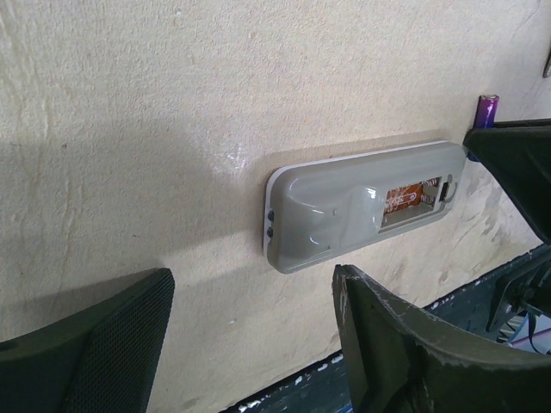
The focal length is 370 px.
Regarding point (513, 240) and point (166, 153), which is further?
point (513, 240)

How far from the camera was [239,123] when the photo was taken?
14.2 centimetres

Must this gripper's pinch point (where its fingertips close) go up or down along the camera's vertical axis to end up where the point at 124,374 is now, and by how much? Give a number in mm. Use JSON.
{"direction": "down", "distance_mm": 21}

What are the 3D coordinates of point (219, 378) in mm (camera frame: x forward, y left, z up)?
(193, 30, -90)

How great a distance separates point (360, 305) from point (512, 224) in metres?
0.306

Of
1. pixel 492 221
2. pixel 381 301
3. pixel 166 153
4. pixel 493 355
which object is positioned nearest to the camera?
pixel 493 355

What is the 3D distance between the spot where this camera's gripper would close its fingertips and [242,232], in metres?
0.022

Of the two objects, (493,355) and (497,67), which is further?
(497,67)

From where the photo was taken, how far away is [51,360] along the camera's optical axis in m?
0.068

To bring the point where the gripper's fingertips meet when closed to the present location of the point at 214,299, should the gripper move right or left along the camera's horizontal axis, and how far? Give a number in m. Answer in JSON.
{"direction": "left", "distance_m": 0.021}

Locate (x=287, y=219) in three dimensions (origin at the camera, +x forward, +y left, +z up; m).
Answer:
(0.153, -0.005, -0.006)

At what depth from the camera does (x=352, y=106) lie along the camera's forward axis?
172 mm

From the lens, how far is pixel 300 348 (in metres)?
0.226

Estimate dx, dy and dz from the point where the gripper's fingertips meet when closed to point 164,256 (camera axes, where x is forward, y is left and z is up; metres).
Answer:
(-0.002, 0.037, 0.006)

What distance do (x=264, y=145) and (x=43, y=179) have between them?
0.261 ft

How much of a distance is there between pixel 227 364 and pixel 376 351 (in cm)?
11.1

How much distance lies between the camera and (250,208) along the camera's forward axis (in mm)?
161

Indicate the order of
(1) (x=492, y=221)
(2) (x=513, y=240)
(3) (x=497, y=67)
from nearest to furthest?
(3) (x=497, y=67), (1) (x=492, y=221), (2) (x=513, y=240)

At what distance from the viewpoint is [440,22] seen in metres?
0.185

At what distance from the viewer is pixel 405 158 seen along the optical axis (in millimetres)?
183

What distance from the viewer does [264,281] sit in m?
0.184

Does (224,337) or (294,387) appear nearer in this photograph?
(224,337)

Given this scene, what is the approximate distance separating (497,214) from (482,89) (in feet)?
0.450

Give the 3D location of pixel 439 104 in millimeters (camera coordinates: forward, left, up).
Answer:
(210, -94, 58)

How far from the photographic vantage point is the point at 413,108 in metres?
0.198

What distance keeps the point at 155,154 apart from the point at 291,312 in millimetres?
121

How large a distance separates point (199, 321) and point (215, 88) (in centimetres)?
10.3
